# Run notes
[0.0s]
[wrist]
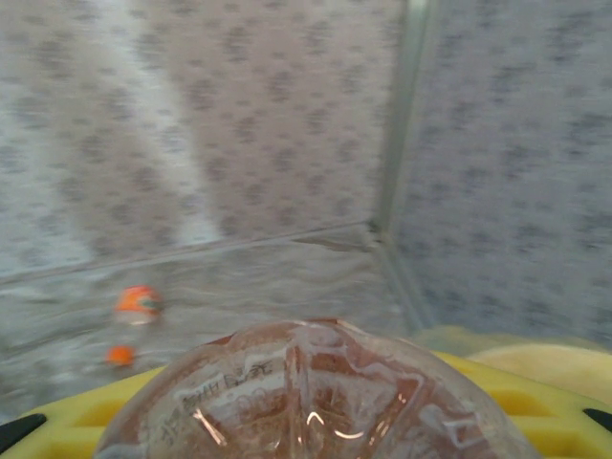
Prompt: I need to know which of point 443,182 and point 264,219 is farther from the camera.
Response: point 264,219

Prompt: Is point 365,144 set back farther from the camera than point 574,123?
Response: yes

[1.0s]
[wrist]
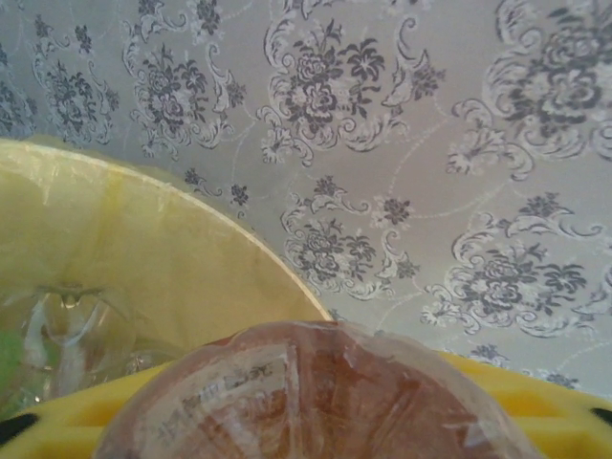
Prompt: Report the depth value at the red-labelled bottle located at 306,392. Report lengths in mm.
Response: 67

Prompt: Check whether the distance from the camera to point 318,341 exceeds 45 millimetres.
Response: yes

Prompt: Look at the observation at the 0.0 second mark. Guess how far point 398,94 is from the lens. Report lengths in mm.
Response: 601

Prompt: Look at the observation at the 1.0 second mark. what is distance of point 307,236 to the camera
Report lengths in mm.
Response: 199

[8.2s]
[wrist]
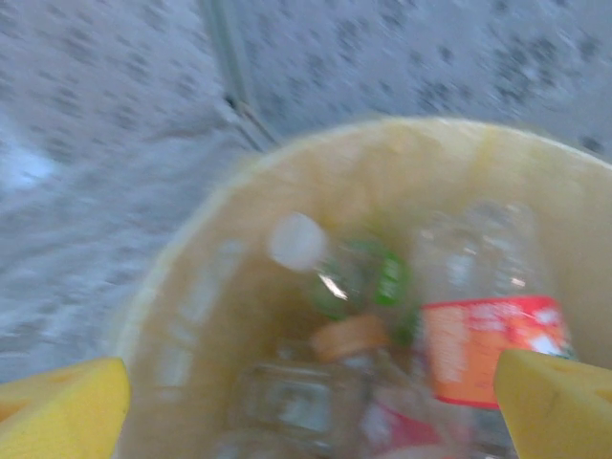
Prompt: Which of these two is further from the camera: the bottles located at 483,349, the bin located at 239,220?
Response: bin

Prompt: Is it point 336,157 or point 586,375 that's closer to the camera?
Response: point 586,375

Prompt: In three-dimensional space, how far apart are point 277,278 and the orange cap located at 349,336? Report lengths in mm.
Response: 84

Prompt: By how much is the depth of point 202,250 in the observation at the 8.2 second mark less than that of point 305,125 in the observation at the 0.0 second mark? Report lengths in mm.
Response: 425

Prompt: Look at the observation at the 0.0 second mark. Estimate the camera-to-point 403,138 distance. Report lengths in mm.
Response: 638

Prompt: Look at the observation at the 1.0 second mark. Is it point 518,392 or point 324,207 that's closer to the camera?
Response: point 518,392

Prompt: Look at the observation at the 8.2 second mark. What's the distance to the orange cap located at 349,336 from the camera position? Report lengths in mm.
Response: 204

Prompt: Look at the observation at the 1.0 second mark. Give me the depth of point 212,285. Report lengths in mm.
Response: 188

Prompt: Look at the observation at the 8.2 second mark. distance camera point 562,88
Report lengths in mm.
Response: 213

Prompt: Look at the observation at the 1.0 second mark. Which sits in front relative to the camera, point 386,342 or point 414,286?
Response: point 386,342

